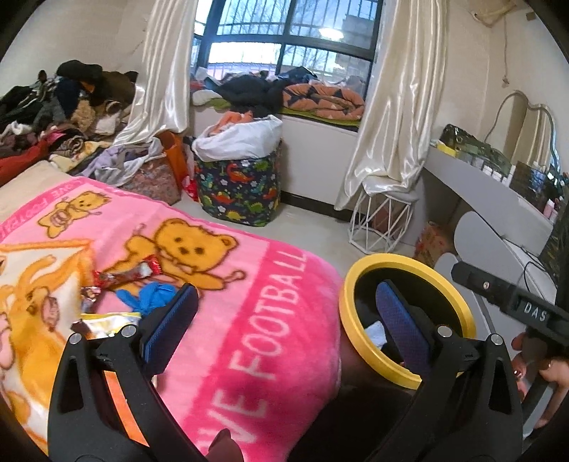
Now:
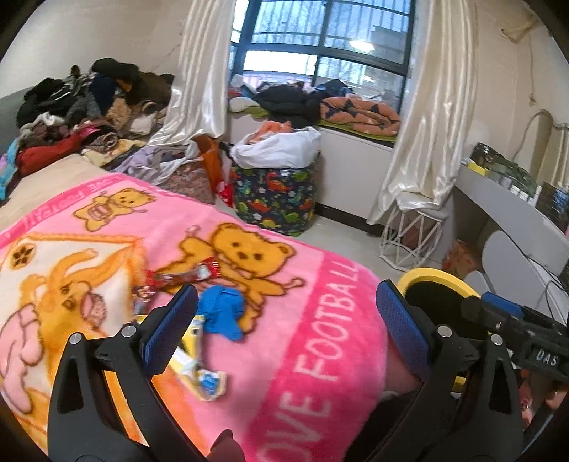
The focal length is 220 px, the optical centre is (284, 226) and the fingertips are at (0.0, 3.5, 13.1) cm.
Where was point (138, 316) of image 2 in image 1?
[83, 315]
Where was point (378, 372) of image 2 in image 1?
[326, 368]
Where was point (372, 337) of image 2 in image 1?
[318, 331]
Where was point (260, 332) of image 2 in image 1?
[195, 327]
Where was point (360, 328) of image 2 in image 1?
[303, 322]
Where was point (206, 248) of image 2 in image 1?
[149, 245]
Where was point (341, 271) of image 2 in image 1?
[287, 261]
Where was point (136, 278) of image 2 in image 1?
[85, 280]
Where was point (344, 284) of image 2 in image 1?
[289, 275]
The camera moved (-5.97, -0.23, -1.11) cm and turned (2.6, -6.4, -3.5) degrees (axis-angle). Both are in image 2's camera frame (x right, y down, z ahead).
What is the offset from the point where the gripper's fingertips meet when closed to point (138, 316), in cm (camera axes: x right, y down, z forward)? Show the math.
Same point in image 1: (83, 315)
Lens distortion: too large to triangulate
Estimated depth ≈ 19.8 cm
Right of the camera ≈ -17.0 cm
Down from the camera ≈ 10.5 cm
From the fingertips = (right, down, depth) - fingertips = (-17.0, 10.5, 19.8) - (0.0, 3.5, 13.1) = (-17.0, 7.0, 6.7) cm
Would the fingertips close on that exact spot? no
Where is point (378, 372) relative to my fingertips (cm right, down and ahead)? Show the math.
Same point in image 1: (326, 368)
Lens distortion: too large to triangulate
Estimated depth ≈ 22.3 cm
Right of the camera ≈ 12.5 cm
Down from the camera ≈ 19.4 cm
From the fingertips = (right, down, depth) - fingertips = (12.5, 19.4, 22.3) - (0.0, 3.5, 13.1) = (12.5, 15.9, 9.2) cm
Would the fingertips close on that exact spot? no
